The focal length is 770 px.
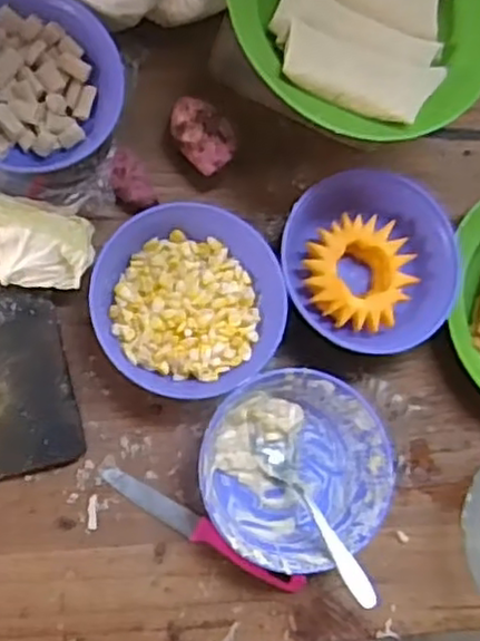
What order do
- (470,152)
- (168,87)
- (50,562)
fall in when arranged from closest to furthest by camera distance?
(50,562), (168,87), (470,152)

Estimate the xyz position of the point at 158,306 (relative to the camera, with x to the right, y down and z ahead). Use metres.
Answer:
(-0.065, -0.011, 0.604)

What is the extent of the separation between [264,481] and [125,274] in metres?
0.199

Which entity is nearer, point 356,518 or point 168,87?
point 356,518

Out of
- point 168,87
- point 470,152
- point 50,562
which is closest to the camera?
point 50,562

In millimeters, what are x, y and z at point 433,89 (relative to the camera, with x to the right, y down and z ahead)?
(147, -177, 609)

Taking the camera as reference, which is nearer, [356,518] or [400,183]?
[356,518]

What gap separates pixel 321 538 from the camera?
0.600m

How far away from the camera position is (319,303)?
646 mm

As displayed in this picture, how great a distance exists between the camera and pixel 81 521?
0.573 m

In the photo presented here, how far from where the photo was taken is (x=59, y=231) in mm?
552

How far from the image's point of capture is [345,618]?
62.4 centimetres

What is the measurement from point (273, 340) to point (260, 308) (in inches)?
1.58

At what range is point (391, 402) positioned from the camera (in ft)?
2.209

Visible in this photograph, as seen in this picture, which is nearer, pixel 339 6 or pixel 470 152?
pixel 339 6

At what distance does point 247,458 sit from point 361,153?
0.990ft

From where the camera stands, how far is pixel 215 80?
67.9cm

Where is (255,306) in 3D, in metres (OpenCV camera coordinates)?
(0.012, -0.012, 0.624)

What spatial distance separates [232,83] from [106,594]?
442 millimetres

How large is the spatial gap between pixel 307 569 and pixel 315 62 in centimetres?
37.7

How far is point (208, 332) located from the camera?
606 mm

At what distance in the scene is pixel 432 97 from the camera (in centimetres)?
61.0

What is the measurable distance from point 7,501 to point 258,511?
199mm
